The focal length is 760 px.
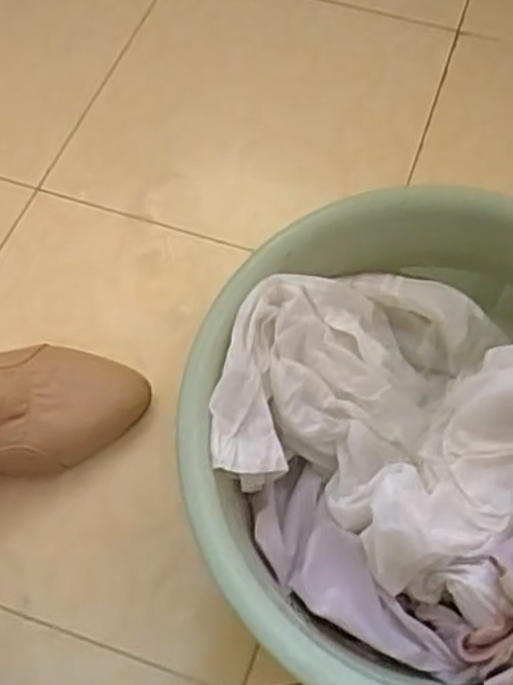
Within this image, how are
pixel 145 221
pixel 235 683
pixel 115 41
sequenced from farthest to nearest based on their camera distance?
1. pixel 115 41
2. pixel 145 221
3. pixel 235 683

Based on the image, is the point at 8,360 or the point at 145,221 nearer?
the point at 8,360

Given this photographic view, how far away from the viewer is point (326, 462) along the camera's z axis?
47.3 cm

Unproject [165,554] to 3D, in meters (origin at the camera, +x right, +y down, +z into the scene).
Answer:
(-0.059, 0.137, 0.520)

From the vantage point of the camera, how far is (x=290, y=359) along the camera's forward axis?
1.518 ft

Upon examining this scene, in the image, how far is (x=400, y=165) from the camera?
0.654 m

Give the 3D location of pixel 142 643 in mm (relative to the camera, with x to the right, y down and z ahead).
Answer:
(-71, 187, 506)

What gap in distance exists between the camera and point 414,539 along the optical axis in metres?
0.418

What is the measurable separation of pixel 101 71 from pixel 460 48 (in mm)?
354

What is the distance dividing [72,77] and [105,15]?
3.27 inches

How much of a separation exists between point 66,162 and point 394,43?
33.5cm

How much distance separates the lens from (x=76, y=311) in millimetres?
608

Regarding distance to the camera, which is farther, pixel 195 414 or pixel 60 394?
pixel 60 394

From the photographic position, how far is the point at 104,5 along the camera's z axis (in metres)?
0.764

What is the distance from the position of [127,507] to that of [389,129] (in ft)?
1.277

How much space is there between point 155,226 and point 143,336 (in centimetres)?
10.3

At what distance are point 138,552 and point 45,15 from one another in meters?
0.552

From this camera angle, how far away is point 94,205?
0.650 meters

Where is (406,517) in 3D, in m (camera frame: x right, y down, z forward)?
(0.082, 0.094, 0.418)

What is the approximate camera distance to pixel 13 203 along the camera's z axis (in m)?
0.657

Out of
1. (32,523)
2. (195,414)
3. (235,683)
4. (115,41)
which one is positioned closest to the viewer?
(195,414)

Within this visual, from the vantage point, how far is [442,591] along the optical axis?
430 millimetres

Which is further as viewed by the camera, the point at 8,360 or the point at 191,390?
the point at 8,360
